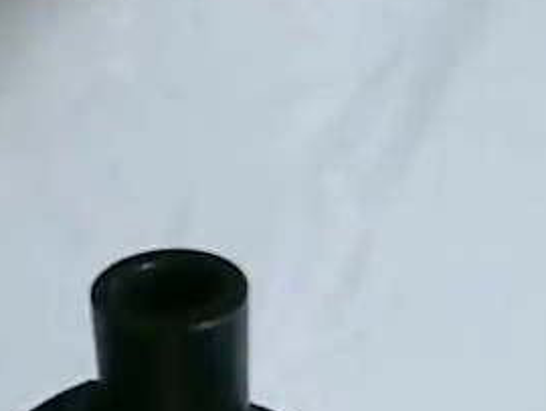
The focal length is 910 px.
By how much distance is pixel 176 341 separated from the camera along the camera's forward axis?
0.356 feet

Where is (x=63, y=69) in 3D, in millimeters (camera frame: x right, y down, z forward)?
(-45, -29, 199)

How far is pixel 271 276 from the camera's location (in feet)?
0.704

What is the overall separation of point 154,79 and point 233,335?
0.337 ft

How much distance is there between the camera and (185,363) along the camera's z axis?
0.361ft

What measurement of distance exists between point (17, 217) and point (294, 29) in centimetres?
7.5

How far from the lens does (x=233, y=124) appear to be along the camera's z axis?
0.209 metres

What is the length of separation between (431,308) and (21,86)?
0.110m

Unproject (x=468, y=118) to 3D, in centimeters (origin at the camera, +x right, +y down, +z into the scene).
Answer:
(4.6, -2.0, 22.3)

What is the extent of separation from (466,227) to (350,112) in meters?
0.041

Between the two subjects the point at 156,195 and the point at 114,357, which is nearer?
the point at 114,357

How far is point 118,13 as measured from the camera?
0.657 feet

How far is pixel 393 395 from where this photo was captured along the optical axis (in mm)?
225

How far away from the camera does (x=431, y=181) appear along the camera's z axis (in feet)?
0.729

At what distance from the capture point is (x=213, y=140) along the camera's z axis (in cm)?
20.8

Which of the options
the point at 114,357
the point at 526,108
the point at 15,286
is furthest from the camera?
the point at 526,108

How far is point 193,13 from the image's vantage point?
8.04 inches

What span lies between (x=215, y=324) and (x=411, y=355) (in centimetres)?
12.5

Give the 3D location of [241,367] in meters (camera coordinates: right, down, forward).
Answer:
(-0.004, 0.021, 0.117)

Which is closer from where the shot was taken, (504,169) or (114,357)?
(114,357)

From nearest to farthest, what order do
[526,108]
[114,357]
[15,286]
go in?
[114,357]
[15,286]
[526,108]

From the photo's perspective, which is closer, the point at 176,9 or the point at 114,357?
the point at 114,357
